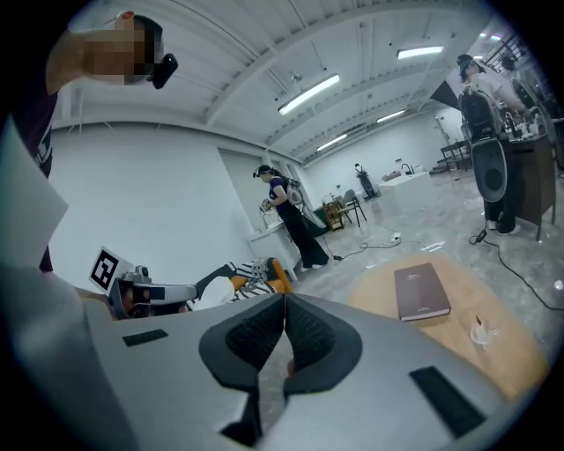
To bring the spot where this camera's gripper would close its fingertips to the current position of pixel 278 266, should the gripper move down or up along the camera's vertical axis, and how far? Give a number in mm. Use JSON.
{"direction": "down", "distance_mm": 339}

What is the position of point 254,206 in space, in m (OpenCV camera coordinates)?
(-0.615, -0.404, 2.634)

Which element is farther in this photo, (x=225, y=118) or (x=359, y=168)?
(x=359, y=168)

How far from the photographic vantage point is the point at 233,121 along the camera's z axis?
205.5cm

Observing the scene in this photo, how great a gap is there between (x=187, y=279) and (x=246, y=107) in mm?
2792

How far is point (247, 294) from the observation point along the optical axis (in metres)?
1.110

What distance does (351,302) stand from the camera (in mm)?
484

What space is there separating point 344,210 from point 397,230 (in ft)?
4.054

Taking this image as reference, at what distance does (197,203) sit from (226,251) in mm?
700

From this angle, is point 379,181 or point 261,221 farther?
point 379,181

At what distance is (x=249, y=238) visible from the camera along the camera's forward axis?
191.9 cm

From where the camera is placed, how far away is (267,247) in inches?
71.75

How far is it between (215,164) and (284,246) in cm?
169.6

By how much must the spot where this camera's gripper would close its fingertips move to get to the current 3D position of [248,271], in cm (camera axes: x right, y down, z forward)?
(-37.9, 43.8, 126.2)

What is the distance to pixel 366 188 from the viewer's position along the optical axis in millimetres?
4537

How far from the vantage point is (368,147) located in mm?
4151

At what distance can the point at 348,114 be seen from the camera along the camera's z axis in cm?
323.5

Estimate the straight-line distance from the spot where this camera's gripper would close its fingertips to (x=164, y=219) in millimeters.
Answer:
1581

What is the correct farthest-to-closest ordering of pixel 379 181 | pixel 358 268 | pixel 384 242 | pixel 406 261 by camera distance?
1. pixel 379 181
2. pixel 384 242
3. pixel 358 268
4. pixel 406 261

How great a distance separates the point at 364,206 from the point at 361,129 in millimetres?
2988

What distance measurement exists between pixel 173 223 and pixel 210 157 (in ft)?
4.163

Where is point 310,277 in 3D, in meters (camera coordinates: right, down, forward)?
(0.354, 0.689, 1.723)

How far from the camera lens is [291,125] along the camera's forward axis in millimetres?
2896

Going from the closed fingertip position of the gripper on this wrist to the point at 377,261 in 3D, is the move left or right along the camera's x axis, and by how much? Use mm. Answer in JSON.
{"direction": "right", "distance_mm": 1076}

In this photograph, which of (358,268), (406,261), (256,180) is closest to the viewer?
(406,261)

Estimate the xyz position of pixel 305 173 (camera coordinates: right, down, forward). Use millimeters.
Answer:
(859, -2177, 5245)

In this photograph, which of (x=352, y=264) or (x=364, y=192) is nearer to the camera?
(x=352, y=264)
